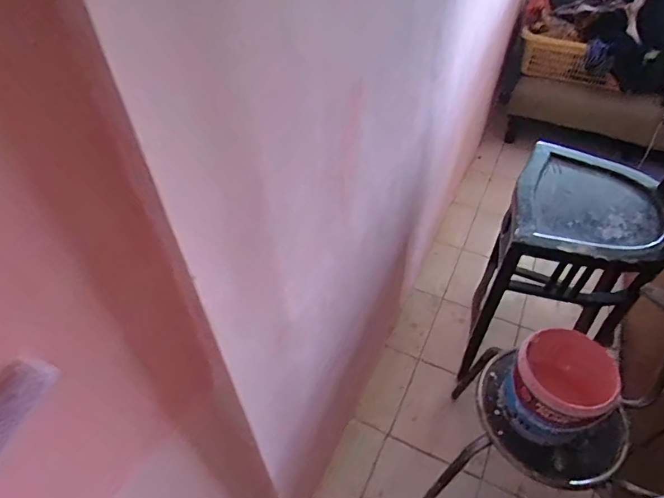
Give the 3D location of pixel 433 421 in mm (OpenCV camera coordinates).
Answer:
(356, 605, 1552)

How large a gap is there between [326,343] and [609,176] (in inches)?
40.56

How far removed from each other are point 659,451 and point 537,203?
2.182ft

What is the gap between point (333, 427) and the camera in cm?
147.8

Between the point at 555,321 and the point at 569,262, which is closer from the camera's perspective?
the point at 569,262

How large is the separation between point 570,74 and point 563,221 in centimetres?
179.8

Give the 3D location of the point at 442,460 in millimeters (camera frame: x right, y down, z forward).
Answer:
(360, 692, 1452)

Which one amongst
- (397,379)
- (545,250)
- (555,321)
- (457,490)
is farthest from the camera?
(555,321)

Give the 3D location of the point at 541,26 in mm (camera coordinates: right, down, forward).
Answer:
(1136, -1208, 2401)

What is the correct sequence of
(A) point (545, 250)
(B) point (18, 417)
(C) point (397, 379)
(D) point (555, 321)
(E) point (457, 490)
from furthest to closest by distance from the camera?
(D) point (555, 321)
(C) point (397, 379)
(E) point (457, 490)
(A) point (545, 250)
(B) point (18, 417)

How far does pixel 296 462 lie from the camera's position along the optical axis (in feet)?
4.467

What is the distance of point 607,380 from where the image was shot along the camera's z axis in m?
0.983

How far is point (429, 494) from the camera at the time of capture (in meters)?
1.302

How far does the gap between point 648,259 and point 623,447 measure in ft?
1.414

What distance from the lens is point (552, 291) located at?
1178 millimetres

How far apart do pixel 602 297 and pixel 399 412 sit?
0.766 meters

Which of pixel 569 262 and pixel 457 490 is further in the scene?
pixel 457 490

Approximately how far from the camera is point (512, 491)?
139.0cm

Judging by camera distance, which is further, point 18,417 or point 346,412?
point 346,412

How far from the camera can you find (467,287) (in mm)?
1909

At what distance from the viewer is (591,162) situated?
130.0cm

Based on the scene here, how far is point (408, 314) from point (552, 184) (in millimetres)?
772

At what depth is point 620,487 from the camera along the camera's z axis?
987 mm
